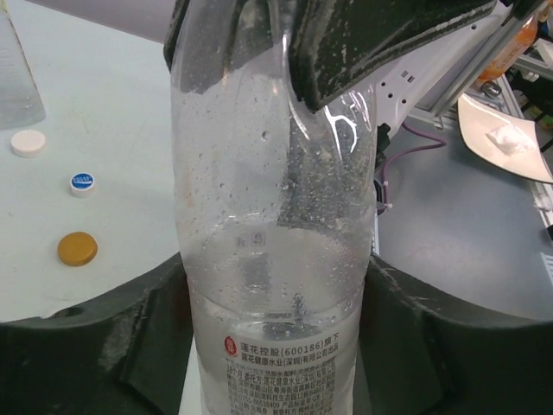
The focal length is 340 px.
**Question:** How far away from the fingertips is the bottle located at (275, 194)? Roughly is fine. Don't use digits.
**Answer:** seven centimetres

